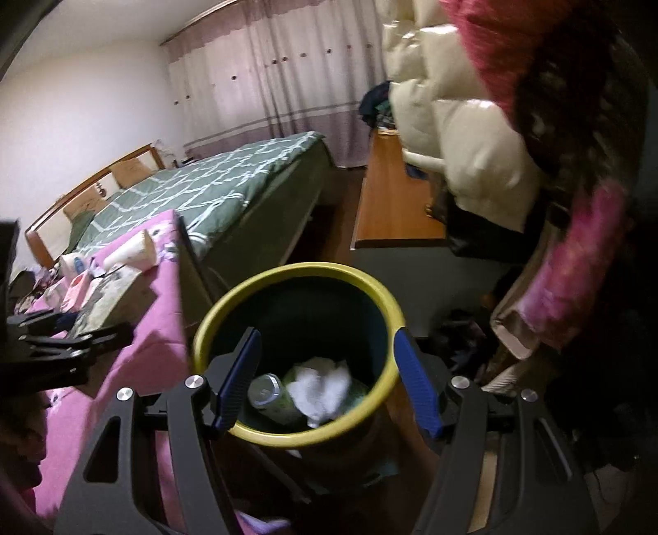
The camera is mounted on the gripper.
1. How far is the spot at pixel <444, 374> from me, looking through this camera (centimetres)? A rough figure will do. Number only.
8
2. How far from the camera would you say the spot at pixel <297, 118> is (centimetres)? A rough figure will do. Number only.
249
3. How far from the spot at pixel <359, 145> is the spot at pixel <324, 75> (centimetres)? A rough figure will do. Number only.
91
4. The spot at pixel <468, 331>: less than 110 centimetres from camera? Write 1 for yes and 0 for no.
1
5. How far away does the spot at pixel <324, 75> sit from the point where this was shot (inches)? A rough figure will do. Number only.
84
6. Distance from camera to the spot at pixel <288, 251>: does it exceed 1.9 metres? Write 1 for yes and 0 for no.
0
